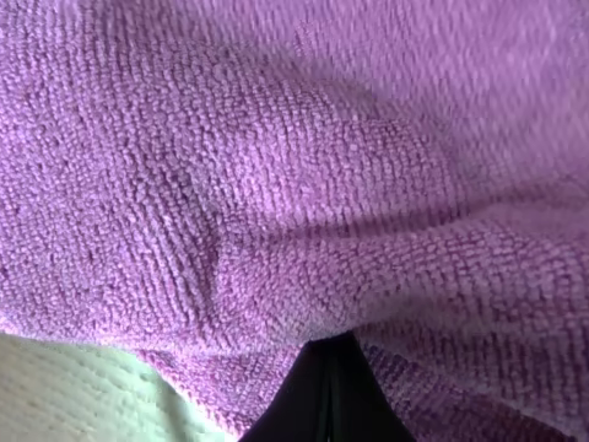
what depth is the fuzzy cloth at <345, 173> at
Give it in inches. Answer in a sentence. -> The fuzzy cloth at <345, 173> appears at a camera distance of 3.6 in.
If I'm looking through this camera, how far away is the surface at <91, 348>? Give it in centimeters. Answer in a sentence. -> From the viewpoint of this photo, the surface at <91, 348> is 11.5 cm away.
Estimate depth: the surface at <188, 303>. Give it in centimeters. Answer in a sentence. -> From where the picture was taken, the surface at <188, 303> is about 9.8 cm away.
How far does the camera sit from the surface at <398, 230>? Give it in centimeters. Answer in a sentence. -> From the viewpoint of this photo, the surface at <398, 230> is 9.1 cm away.
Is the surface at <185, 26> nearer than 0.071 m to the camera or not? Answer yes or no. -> no
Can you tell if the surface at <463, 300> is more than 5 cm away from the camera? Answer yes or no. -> yes
